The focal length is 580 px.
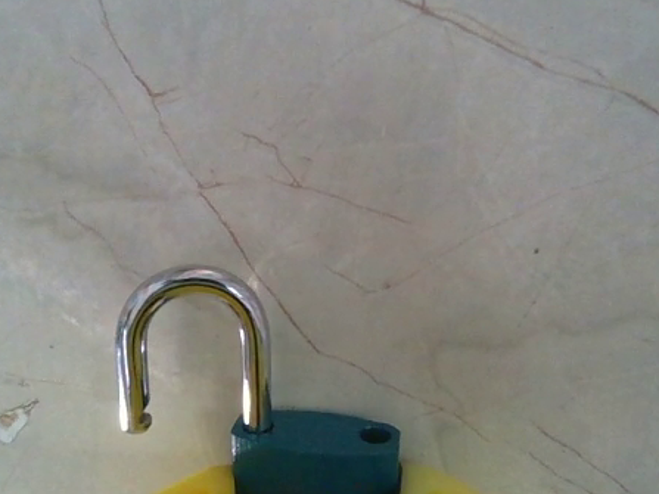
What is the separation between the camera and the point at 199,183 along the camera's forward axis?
8.6 cm

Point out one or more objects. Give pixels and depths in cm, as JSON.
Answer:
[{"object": "shackle", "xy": [195, 280], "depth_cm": 8.2}]

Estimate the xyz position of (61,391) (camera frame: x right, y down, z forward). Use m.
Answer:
(-0.044, 0.024, 0.092)

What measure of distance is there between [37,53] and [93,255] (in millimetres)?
30

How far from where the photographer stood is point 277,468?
3.16 inches

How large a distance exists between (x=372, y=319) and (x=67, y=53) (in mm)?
59

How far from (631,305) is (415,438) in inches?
1.49

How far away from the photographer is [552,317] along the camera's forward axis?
0.09m

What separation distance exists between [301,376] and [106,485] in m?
0.04

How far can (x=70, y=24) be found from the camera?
3.26 inches

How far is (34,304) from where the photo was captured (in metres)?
0.09

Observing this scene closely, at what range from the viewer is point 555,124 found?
82 mm

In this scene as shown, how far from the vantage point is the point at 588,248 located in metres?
0.08

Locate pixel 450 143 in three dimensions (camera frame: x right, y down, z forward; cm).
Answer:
(1.7, -1.4, 8.3)

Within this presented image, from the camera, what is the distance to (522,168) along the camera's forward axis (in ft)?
0.27
